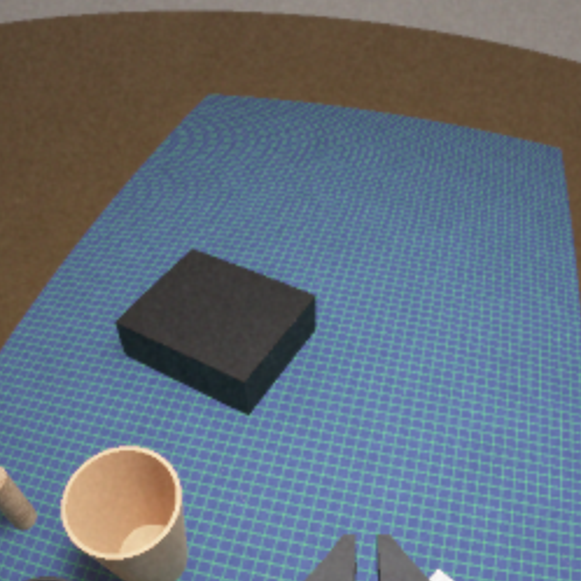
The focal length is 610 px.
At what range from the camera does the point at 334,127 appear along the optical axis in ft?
3.046

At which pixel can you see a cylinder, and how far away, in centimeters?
(8, 498), 41.6 centimeters

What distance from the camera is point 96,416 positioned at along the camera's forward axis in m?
0.532

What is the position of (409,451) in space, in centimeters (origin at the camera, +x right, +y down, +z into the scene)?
(10.1, 13.6, 49.6)

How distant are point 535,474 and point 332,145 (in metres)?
0.572

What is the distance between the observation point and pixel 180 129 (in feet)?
3.067

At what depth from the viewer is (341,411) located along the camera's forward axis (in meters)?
0.529

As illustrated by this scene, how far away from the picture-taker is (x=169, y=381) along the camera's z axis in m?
0.560

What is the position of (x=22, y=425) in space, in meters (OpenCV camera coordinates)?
(-0.256, 0.116, 0.526)

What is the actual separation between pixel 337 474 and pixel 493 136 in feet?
2.183

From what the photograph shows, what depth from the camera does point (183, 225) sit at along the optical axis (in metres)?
0.741

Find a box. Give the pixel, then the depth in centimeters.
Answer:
[218,327], 54.1 centimeters

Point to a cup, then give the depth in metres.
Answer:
(129, 516), 0.433 metres

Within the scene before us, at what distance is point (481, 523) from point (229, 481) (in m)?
0.210

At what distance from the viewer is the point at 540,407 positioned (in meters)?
0.528

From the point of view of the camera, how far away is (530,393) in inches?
21.27
